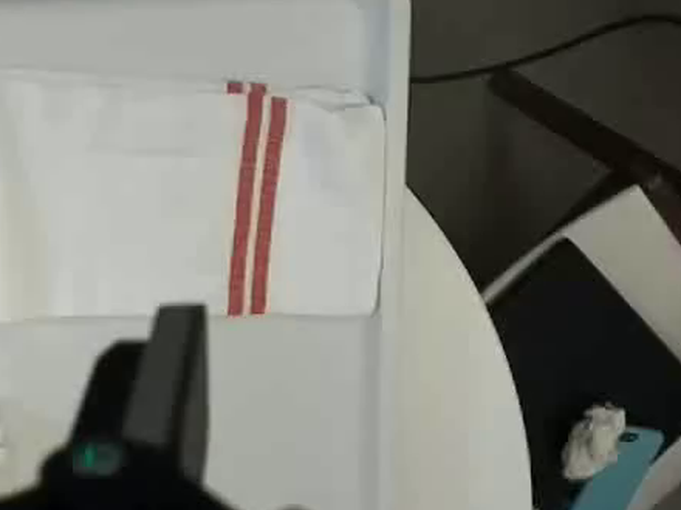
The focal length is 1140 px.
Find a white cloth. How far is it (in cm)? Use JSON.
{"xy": [23, 193], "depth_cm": 66.0}
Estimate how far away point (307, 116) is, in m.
0.682
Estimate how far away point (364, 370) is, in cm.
74.6
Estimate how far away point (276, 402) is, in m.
0.742
